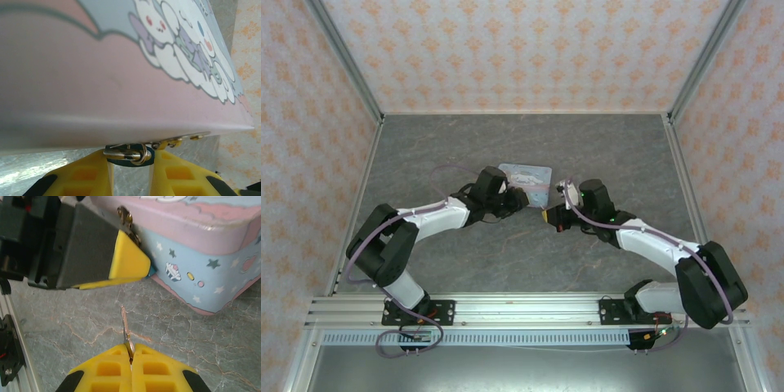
Looking at this photo, what's the depth of the dark teal padlock at (129, 163)? Use inches. Roughly is fine. Answer in a sentence.
Answer:
Looking through the camera, the dark teal padlock at (129, 163) is about 3 in away.
Of the spot at (210, 111) and the spot at (74, 114), which sits deeper in the scene? Answer in a sentence.
Answer:
Between the spot at (210, 111) and the spot at (74, 114), the object deeper in the scene is the spot at (210, 111).
Quick one: depth of the spot at (198, 82)? Use inches. Roughly is fine. Answer in a sentence.
Answer:
The distance from the camera to the spot at (198, 82) is 3 in.
